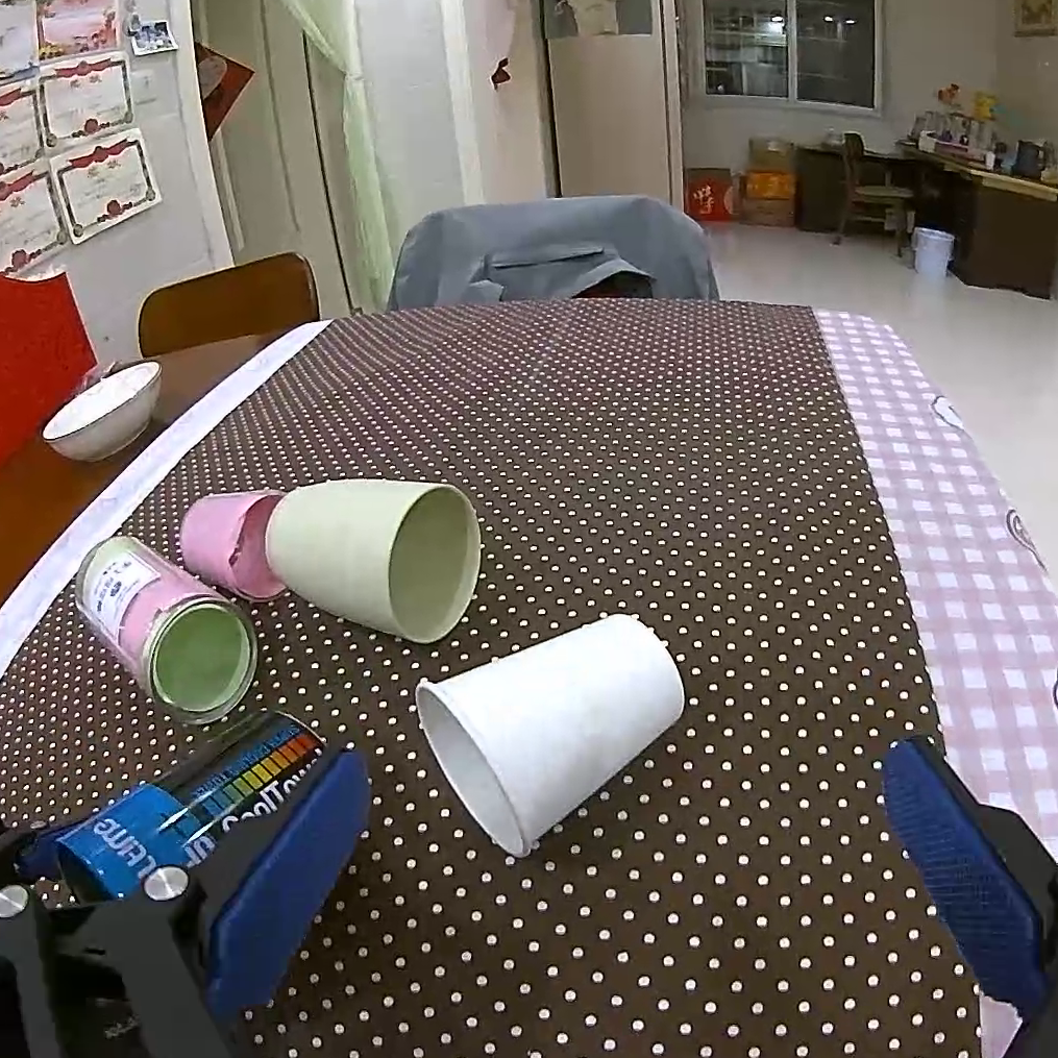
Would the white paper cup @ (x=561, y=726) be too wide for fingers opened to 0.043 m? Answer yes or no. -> Yes.
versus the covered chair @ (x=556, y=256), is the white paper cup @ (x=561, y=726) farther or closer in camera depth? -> Closer.
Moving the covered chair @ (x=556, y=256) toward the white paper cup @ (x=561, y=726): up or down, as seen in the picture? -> Down.
